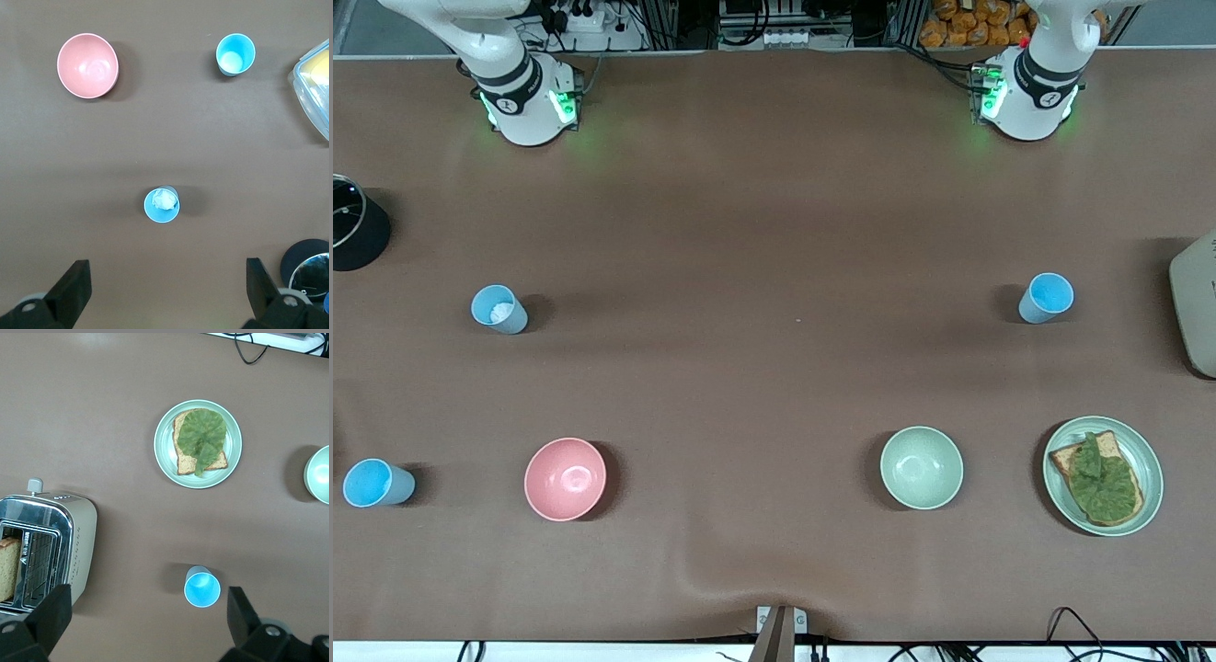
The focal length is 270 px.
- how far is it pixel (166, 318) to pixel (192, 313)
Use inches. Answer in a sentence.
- Measured in 3D, the distance from pixel (166, 318) to pixel (192, 313) is 2.7 inches.
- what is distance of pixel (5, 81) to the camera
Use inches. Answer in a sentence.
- In camera coordinates, pixel (5, 81) has a depth of 26.4 inches.
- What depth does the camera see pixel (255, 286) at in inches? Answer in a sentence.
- The depth of pixel (255, 286) is 4.8 inches.
